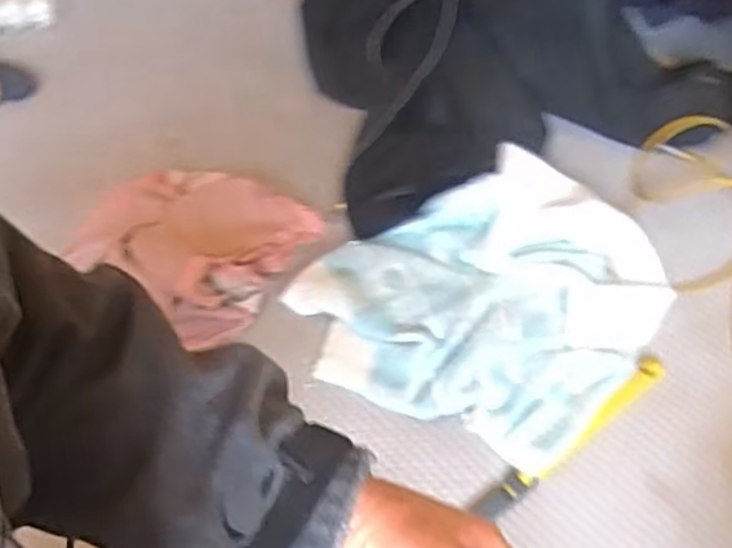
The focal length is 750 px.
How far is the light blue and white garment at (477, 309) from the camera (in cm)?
89.1
